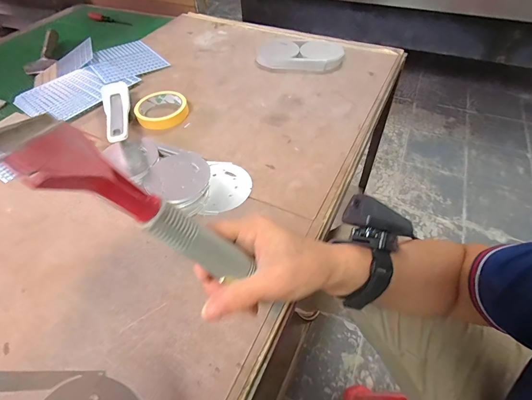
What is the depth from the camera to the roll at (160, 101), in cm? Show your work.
Opposite edges: (133, 110), (189, 110)
Actual size across the line of sight ≈ 10.5 cm
Size in pixels = 189 - 133 = 56 px
Focal length ≈ 300 px
Depth = focal length * actual size / size in pixels = 300 * 10.5 / 56 = 56.2 cm
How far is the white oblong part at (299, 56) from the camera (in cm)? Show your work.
Opposite edges: (256, 55), (344, 56)
Actual size across the line of sight ≈ 20.3 cm
Size in pixels = sqrt((344 - 256)^2 + (56 - 55)^2) = 88 px
Depth = focal length * actual size / size in pixels = 300 * 20.3 / 88 = 69.2 cm
